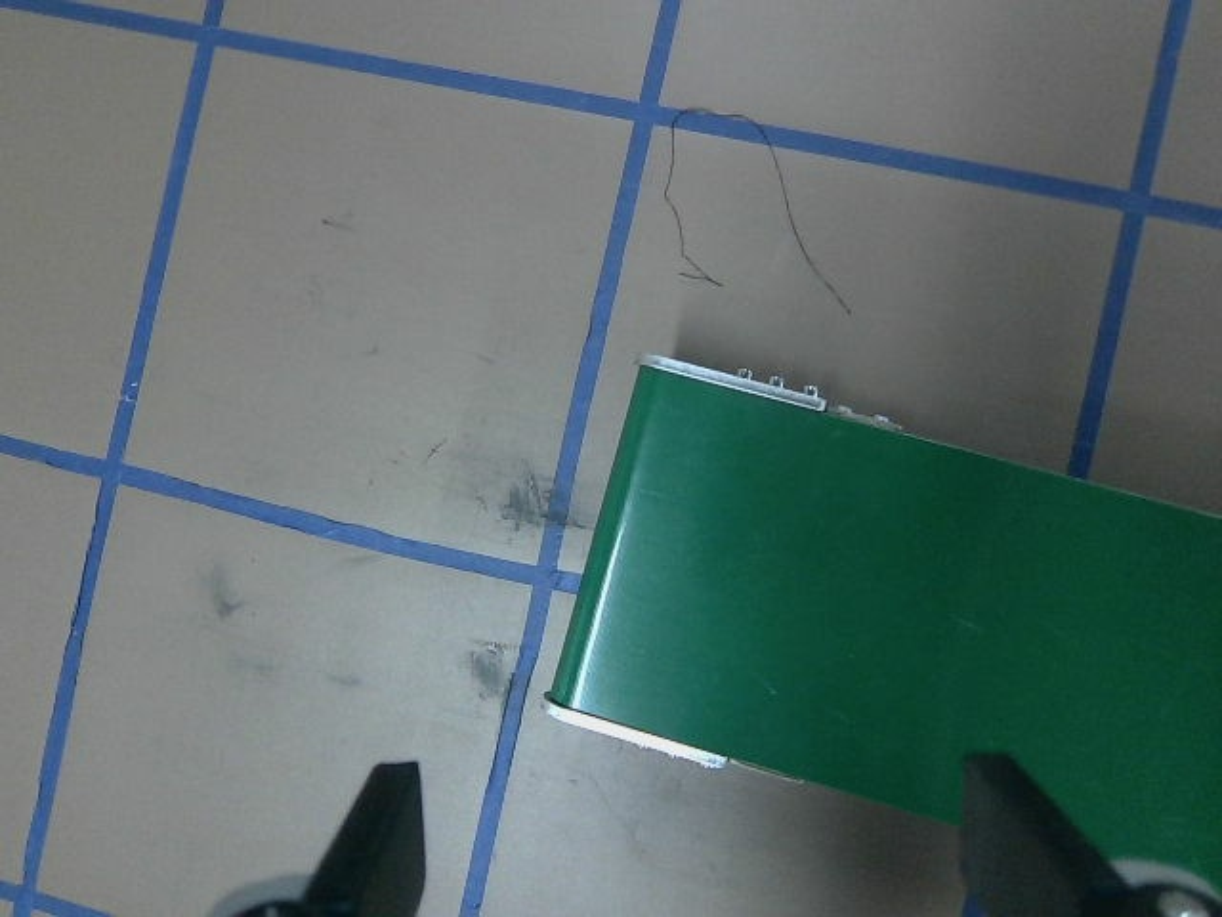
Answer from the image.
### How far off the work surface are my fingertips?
285 mm

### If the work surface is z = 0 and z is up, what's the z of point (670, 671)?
71 mm

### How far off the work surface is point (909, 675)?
71 mm

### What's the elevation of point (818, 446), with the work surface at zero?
69 mm

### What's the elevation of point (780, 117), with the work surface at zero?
0 mm

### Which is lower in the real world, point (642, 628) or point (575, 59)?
point (575, 59)

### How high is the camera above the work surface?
447 mm

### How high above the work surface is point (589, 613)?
70 mm

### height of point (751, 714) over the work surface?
72 mm

